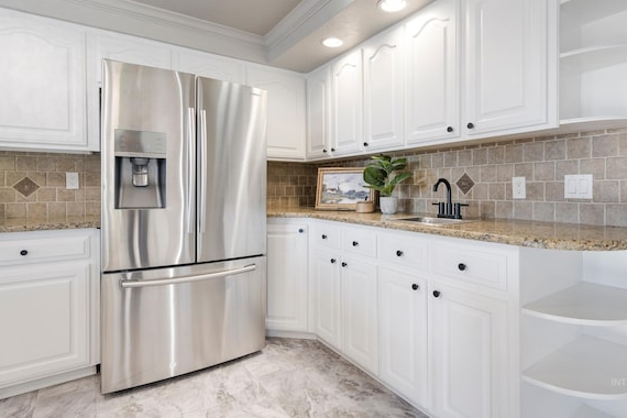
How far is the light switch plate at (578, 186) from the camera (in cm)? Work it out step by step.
Edges: (563, 186), (593, 186)
True size ≈ 14.0 cm
Size in the image = 593 − 563 = 30 px
Focal length ≈ 340 px
Depth = focal length × true size / size in the image = 340 × 14.0 / 30 = 158.7 cm
